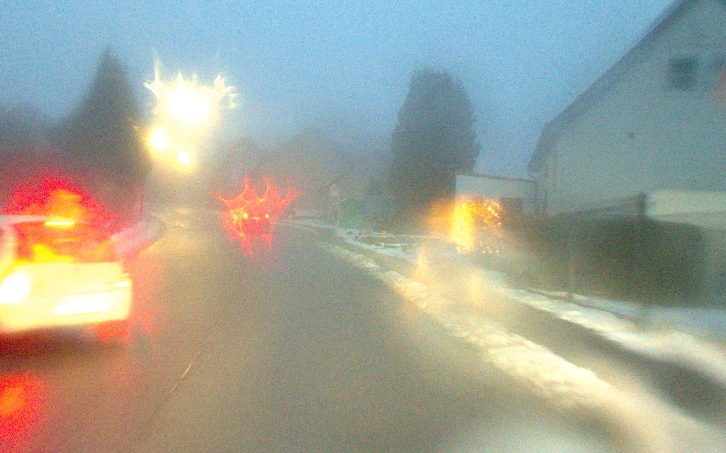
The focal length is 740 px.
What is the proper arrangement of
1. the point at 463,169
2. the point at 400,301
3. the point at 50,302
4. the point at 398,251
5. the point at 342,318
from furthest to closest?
the point at 463,169, the point at 398,251, the point at 400,301, the point at 342,318, the point at 50,302

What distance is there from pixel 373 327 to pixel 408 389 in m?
3.46

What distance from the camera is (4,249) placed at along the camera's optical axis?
7607mm

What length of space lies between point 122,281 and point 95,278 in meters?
0.35

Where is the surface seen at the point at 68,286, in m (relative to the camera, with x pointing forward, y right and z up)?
(7.72, -3.09, -0.60)

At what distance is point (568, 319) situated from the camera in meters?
10.9

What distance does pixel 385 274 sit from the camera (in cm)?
1772

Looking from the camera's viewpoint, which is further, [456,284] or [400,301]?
[456,284]

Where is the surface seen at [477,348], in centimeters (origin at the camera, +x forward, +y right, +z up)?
(889, 137, -139)

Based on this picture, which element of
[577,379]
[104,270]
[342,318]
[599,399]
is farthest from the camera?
[342,318]

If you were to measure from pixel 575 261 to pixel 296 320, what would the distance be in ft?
16.5

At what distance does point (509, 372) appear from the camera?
743 centimetres

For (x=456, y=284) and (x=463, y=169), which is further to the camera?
(x=463, y=169)

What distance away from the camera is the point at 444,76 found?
3965 centimetres

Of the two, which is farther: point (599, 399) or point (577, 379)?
point (577, 379)

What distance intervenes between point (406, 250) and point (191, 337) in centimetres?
1847

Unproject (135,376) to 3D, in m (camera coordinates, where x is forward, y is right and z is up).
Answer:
(7.06, -2.18, -1.37)

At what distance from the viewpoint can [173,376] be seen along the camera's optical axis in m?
7.07

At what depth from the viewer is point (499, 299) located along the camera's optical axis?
13.5m

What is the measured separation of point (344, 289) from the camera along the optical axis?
1505 cm

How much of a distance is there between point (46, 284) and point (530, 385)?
4955 millimetres

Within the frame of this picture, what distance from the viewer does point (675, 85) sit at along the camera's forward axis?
75.8 ft

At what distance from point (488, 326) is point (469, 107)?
31.0 m
